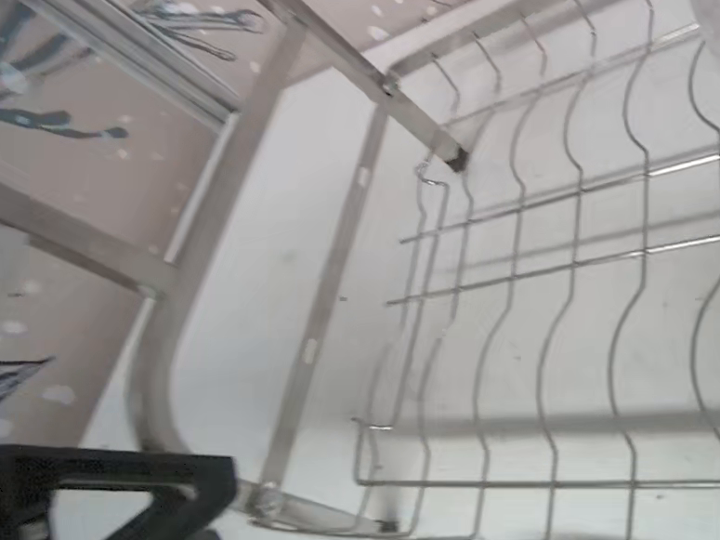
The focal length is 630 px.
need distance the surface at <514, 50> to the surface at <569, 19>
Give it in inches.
Looks like 1.9 in.

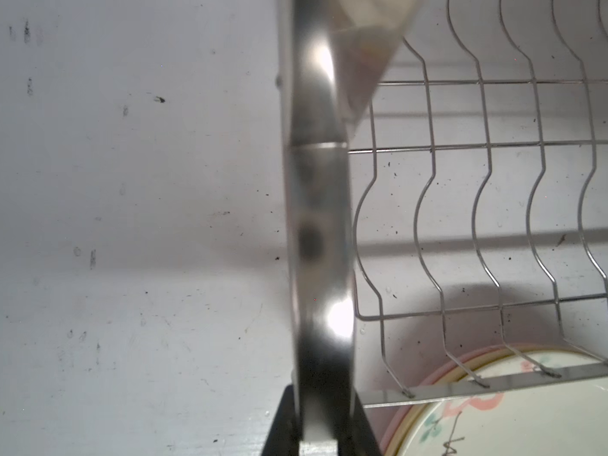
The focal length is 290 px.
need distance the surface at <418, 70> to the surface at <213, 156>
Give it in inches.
Looks like 6.3 in.

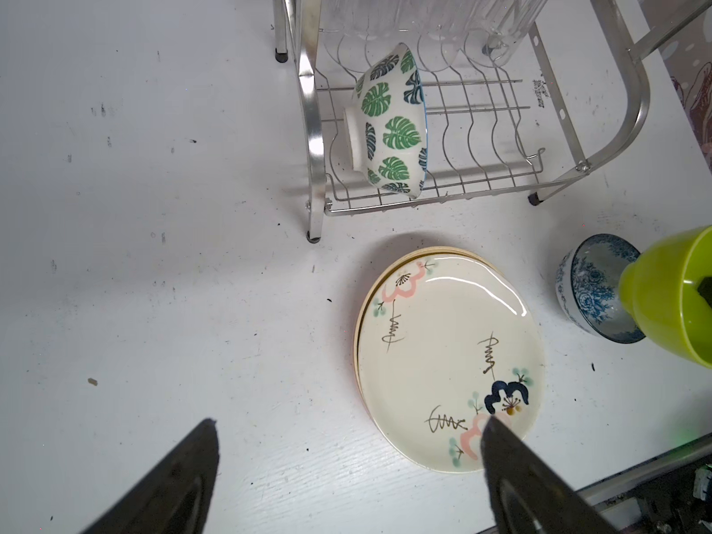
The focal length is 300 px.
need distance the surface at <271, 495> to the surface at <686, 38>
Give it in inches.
Looks like 37.7 in.

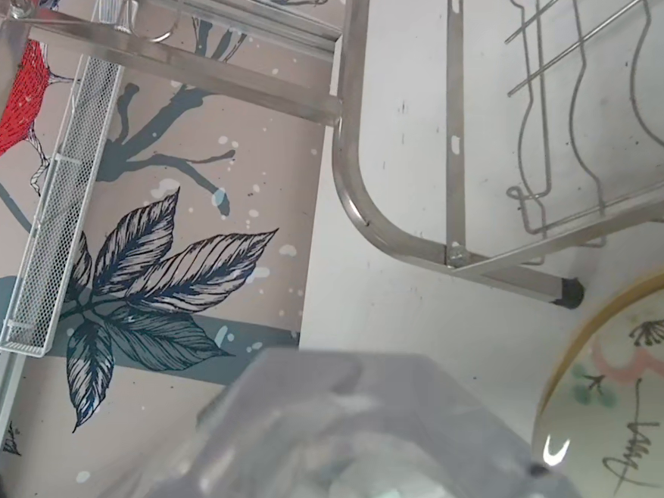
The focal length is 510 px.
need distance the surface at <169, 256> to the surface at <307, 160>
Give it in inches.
Looks like 10.5 in.

